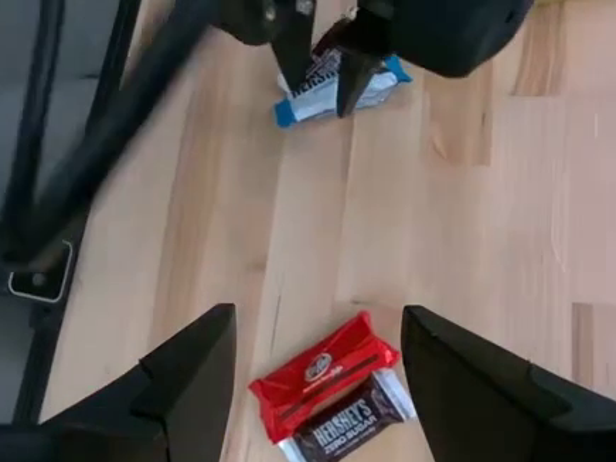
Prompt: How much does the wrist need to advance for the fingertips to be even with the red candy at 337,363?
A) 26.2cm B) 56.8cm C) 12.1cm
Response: C

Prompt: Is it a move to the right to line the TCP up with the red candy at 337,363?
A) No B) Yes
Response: B

